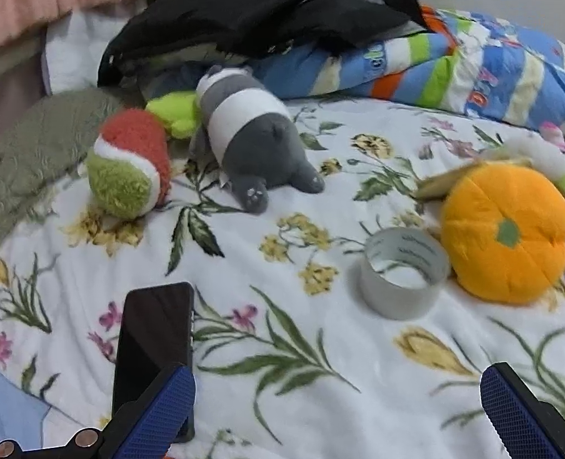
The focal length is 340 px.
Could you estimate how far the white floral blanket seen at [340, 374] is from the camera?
about 256 mm

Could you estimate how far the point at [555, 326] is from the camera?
about 260 mm

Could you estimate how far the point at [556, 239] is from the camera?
about 254 mm

